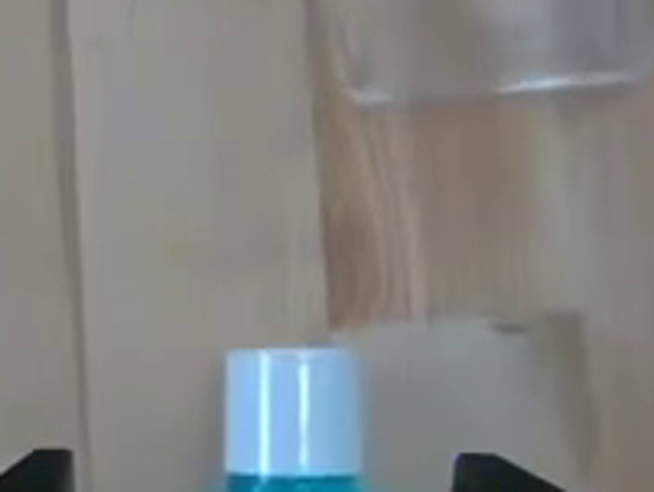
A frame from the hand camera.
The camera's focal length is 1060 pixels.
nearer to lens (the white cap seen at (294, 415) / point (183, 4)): the white cap seen at (294, 415)
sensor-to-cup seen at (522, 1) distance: 19.7 centimeters
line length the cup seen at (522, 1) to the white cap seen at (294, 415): 8.6 centimeters
